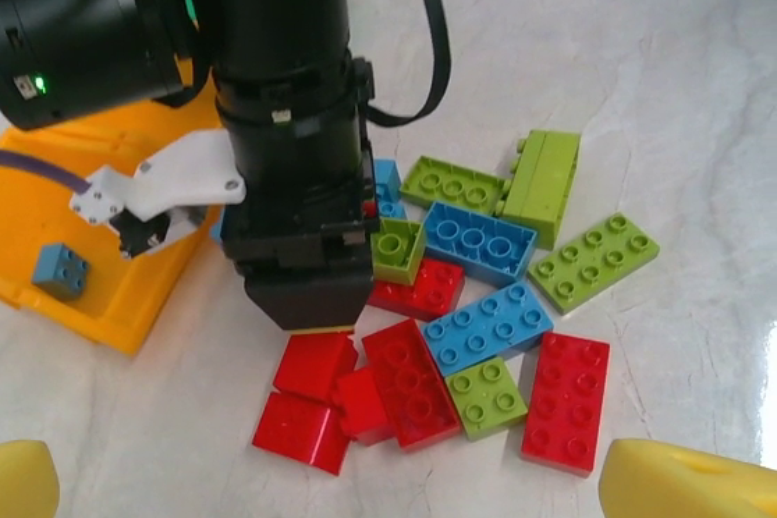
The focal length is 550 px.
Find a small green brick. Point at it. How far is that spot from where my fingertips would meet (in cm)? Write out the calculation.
Where the fingertips would meet: pixel (328, 470), depth ≈ 9.3 cm
Small green brick: pixel (614, 248), depth ≈ 30.3 cm
Forward = object depth - fingertip depth = 30.3 - 9.3 = 21.0 cm
Right of the fingertips ≈ 16.2 cm
Down from the fingertips ≈ -4.4 cm
Total distance = √(forward² + right² + down²) = √(21.0² + 16.2² + (-4.4)²) = 26.9 cm
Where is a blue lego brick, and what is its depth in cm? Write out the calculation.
Position in the image: (506, 323)
Opposite edges: (433, 357), (541, 306)
Apparent size = √((541 - 433)² + (357 - 306)²) = 119 px
Physical size ≈ 6.3 cm
Distance = focal length × physical size / apparent size = 550 × 6.3 / 119 = 29.1 cm
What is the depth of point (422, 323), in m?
0.323
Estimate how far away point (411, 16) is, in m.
0.466
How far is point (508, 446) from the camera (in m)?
0.278
